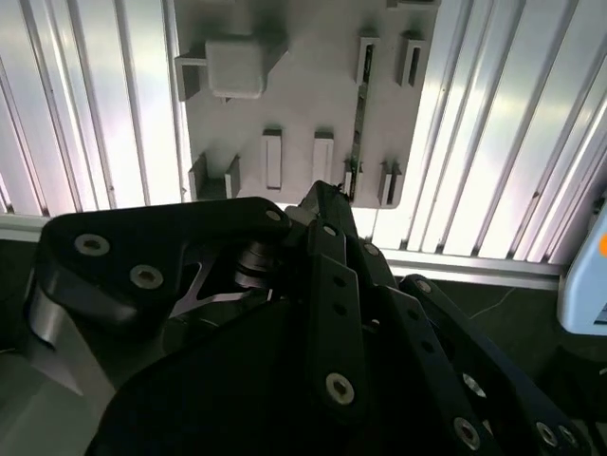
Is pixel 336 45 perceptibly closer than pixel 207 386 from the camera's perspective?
No

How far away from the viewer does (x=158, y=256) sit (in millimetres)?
79

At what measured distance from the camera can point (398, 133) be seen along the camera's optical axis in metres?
0.341

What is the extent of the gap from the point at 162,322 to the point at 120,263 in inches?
0.55

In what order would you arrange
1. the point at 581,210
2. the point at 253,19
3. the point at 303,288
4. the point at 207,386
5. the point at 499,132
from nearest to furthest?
1. the point at 207,386
2. the point at 303,288
3. the point at 253,19
4. the point at 499,132
5. the point at 581,210

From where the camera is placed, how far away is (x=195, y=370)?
0.063 meters

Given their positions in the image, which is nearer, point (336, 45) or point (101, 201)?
point (336, 45)

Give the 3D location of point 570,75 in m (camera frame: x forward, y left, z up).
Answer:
(0.316, -0.229, 0.128)

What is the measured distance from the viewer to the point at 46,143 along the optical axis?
370 millimetres

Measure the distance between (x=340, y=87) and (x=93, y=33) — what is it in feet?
0.706

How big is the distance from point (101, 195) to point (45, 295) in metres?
0.370

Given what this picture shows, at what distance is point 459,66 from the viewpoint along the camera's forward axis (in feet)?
1.041

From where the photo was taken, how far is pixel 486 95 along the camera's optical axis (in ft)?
1.077

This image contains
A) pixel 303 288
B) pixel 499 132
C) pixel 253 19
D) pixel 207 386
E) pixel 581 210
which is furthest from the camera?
pixel 581 210

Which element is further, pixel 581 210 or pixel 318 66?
pixel 581 210

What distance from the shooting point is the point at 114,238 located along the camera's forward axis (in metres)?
0.077

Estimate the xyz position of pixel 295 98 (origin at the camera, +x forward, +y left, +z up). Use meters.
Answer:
(0.329, 0.006, 0.112)

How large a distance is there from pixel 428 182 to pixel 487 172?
0.058m

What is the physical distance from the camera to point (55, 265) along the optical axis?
6.7cm

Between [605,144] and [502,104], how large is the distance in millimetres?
110

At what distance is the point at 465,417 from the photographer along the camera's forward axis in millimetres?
69

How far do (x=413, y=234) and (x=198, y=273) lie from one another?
0.343 metres

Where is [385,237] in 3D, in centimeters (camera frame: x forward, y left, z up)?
(41.1, -9.1, -1.2)
